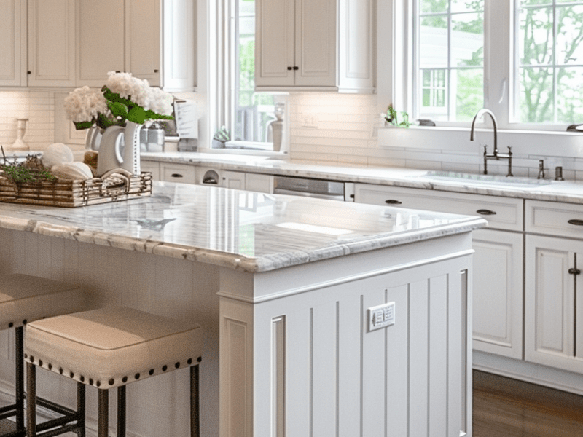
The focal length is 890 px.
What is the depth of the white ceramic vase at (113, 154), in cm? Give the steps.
Opposite edges: (129, 121), (129, 172)
Physical size ≈ 21.3 cm
Size in pixels = 172 - 121 = 51 px
Distance from the camera = focal length · physical size / size in pixels = 890 · 21.3 / 51 = 371.7 cm
